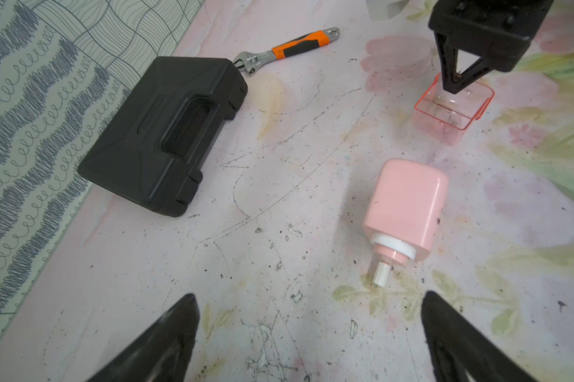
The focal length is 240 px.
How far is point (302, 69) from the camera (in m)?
0.39
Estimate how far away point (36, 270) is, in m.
0.41
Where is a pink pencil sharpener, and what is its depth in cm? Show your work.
Pixel: (442, 122)
Endpoints: (426, 92), (473, 120)
Size in the image = √((473 - 426)² + (120 - 92)²) = 55 px
True size ≈ 6.4 cm
Depth = focal length · true size / size in the image = 240 · 6.4 / 55 = 27.9 cm
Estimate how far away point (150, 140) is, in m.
0.33
